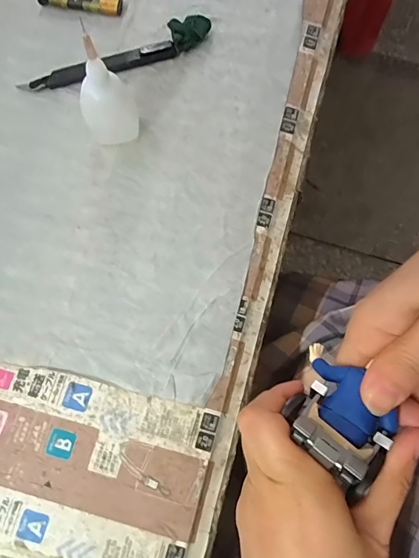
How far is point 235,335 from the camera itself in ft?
1.043

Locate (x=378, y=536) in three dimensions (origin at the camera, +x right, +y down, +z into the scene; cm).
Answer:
(7.2, 11.0, 16.1)

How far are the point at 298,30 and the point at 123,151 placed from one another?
21.3 centimetres

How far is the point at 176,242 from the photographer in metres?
0.339

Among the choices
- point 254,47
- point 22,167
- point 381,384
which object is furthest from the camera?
point 254,47

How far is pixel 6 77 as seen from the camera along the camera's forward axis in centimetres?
37.1

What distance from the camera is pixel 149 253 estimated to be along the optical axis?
1.100ft

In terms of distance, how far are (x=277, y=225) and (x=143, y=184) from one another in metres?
0.126

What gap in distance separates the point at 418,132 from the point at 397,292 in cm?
128.2

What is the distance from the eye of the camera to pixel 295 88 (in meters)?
0.380

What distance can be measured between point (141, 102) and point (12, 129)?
0.120 meters

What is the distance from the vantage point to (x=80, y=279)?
1.069 feet

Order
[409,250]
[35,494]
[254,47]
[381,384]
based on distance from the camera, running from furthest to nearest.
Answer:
[409,250] > [254,47] > [35,494] > [381,384]

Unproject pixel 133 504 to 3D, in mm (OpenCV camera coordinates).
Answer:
(-57, 169, 280)

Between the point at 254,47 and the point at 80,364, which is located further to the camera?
the point at 254,47

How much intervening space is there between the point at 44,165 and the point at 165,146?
0.365 feet

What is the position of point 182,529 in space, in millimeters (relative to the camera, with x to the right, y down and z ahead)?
(-20, 185, 276)

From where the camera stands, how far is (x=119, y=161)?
1.168 feet

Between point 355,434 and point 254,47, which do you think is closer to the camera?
point 355,434

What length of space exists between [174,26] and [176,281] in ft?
0.792

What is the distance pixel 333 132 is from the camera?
1179 millimetres

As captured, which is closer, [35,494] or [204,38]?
[35,494]

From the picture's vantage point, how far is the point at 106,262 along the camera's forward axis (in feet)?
1.088
